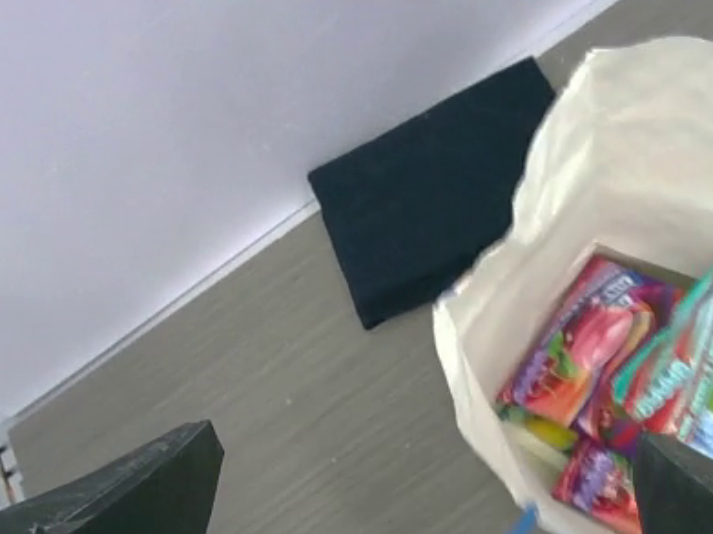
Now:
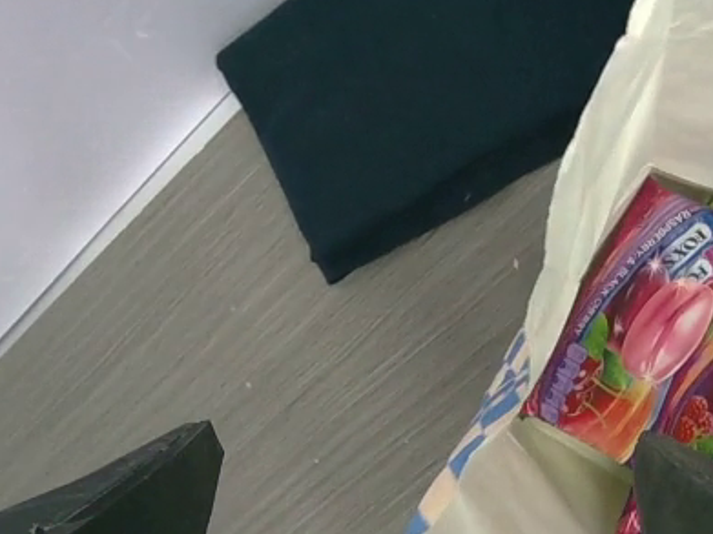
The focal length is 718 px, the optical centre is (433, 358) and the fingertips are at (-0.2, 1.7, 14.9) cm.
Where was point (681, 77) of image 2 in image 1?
[604, 156]
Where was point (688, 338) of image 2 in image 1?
[614, 340]
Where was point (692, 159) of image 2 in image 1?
[619, 231]
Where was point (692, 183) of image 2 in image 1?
[622, 254]
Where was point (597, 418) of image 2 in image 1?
[552, 396]
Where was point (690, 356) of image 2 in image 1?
[615, 351]
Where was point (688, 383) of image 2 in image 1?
[614, 367]
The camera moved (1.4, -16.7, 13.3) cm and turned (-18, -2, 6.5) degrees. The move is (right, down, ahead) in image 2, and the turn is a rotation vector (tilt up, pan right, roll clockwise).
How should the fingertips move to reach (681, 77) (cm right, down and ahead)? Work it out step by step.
In image 1: (604, 156)
Lens distortion: small
Without the rotation = (604, 156) rotated by (18, 2, -6.5) degrees = (619, -149)
Parallax in y = -149 − 77 = -226 px
Pixels from centre = -149 − 358 = -507 px
Depth = (focal length × move down − pixels from centre × move ahead) ÷ parallax = (718 × (-16.7) − (-507) × 13.3) ÷ (-226) = (-11990.6 − (-6743.1)) ÷ (-226) = -5247.5 ÷ (-226) = 23.2 cm
Right of the camera = (x − centre x) × depth ÷ focal length = (681 − 433) × 23.2 ÷ 718 = 8.0 cm
Down from the camera = (y − centre y) × depth ÷ focal length = (77 − 358) × 23.2 ÷ 718 = -9.1 cm
Offset = (right, down, depth) − fingertips = (8.0, -9.1, 23.2) − (-0.2, 1.7, 14.9) = (8.2, -10.8, 8.3) cm
If I closed now, would that point be between the fingertips? no
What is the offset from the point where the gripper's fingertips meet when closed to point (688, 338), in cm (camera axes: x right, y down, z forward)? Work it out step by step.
In image 1: (614, 340)
Lens distortion: small
Without the rotation = (614, 340) rotated by (18, 2, -6.5) degrees = (637, 80)
Parallax in y = 80 − 338 = -258 px
Pixels from centre = 80 − 358 = -278 px
Depth = (focal length × move down − pixels from centre × move ahead) ÷ parallax = (718 × (-16.7) − (-278) × 13.3) ÷ (-258) = (-11990.6 − (-3697.4)) ÷ (-258) = -8293.2 ÷ (-258) = 32.1 cm
Right of the camera = (x − centre x) × depth ÷ focal length = (688 − 433) × 32.1 ÷ 718 = 11.4 cm
Down from the camera = (y − centre y) × depth ÷ focal length = (338 − 358) × 32.1 ÷ 718 = -0.9 cm
Offset = (right, down, depth) − fingertips = (11.4, -0.9, 32.1) − (-0.2, 1.7, 14.9) = (11.6, -2.6, 17.2) cm
If I closed now, would that point be between the fingertips? no
